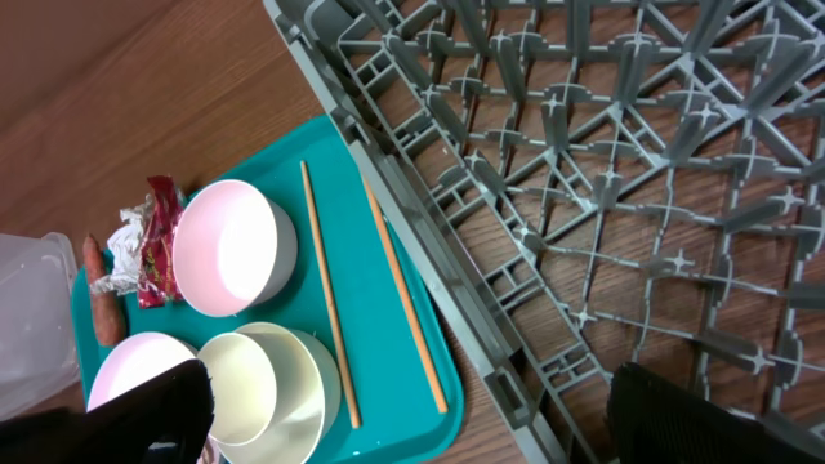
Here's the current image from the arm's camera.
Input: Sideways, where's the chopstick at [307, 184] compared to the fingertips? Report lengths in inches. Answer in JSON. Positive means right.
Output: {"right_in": -3.8}
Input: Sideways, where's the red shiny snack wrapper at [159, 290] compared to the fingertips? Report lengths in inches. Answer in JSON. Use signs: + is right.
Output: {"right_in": -9.8}
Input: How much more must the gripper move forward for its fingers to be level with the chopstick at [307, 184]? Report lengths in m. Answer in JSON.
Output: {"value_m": 0.302}
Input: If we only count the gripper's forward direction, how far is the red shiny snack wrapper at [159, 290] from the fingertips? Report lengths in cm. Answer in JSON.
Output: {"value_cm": 27.6}
